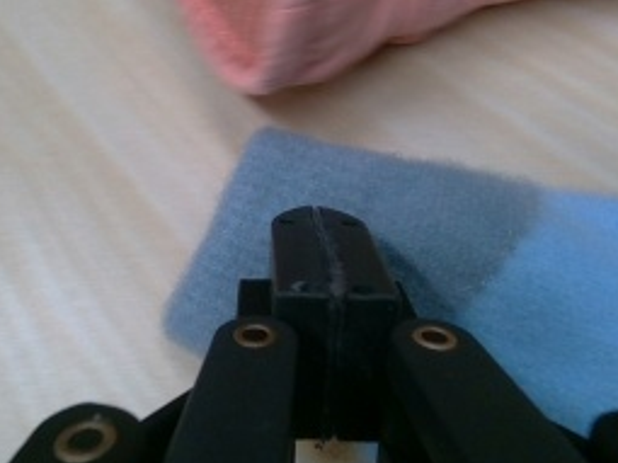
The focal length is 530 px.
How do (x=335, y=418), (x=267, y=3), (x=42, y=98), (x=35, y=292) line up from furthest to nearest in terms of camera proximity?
(x=42, y=98), (x=35, y=292), (x=267, y=3), (x=335, y=418)

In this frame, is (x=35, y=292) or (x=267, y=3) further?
(x=35, y=292)

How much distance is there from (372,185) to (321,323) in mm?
46

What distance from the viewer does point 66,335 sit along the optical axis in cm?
12.5

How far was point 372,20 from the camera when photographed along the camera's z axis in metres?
0.120

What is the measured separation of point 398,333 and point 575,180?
8.0cm

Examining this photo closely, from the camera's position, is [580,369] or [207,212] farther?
[207,212]

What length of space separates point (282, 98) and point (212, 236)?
0.044m

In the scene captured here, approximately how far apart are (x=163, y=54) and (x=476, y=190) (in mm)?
100

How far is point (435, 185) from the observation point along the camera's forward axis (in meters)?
0.111

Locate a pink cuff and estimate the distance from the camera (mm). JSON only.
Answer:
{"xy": [318, 3], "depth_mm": 104}

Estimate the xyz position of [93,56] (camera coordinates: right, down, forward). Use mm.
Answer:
(-67, -54, 156)

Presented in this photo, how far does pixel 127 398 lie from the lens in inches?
4.67

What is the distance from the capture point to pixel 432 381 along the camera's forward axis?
0.065 meters

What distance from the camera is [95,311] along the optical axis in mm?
127

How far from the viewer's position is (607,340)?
9.4 cm

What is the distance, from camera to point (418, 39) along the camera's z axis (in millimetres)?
145

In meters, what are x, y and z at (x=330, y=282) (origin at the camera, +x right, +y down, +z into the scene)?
(0.003, 0.008, 0.080)
